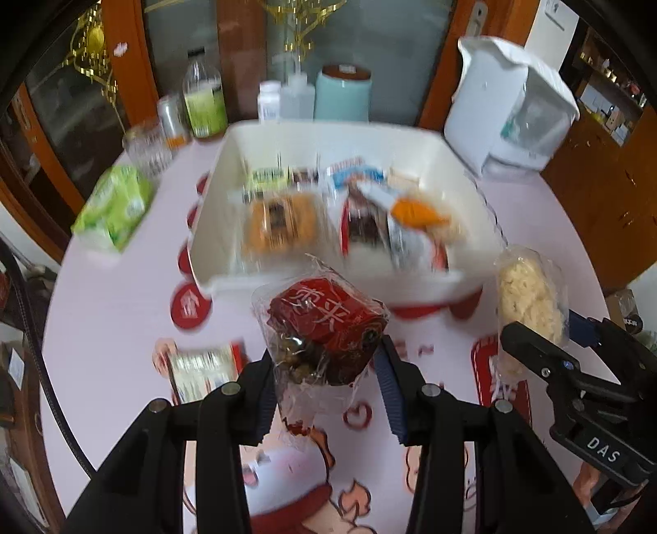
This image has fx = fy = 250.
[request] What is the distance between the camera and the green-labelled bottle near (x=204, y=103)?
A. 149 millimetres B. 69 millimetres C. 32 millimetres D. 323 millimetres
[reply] D
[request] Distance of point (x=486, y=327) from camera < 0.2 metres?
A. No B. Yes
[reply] A
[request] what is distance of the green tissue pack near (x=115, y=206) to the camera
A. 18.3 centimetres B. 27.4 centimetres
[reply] B
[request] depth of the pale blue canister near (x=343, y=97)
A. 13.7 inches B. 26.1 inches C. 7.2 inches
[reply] A
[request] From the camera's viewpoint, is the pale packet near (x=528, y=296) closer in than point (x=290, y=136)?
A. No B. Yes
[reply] B
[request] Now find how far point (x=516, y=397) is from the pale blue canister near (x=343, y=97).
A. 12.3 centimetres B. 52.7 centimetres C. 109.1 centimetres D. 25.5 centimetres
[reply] B
